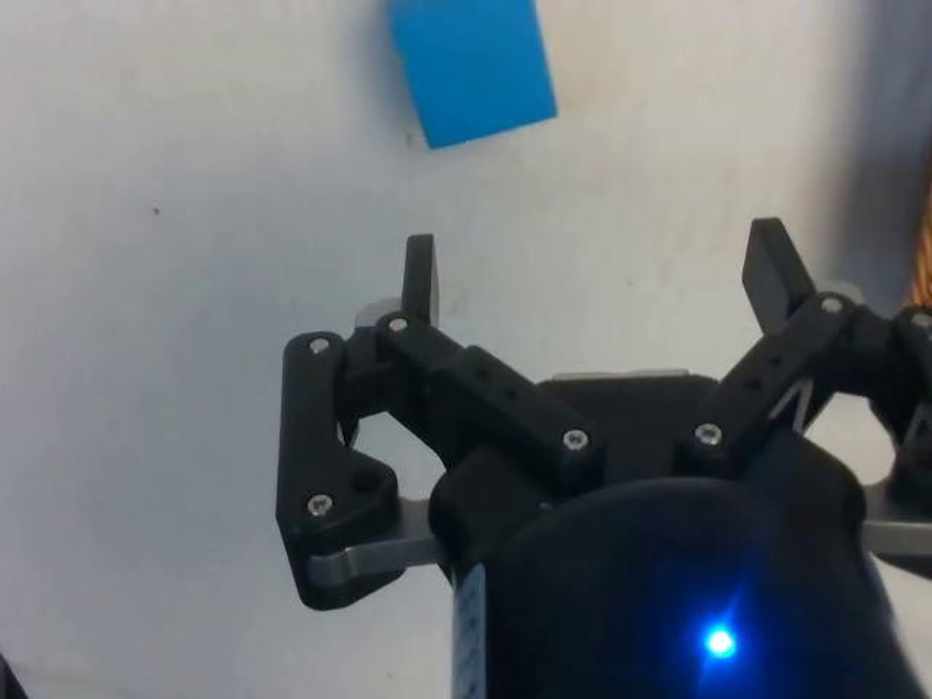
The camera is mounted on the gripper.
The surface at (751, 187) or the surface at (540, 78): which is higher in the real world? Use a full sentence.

The one that's higher is the surface at (540, 78).

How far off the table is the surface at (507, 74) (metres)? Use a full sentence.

Measured up from the table, the surface at (507, 74) is at 0.049 m.

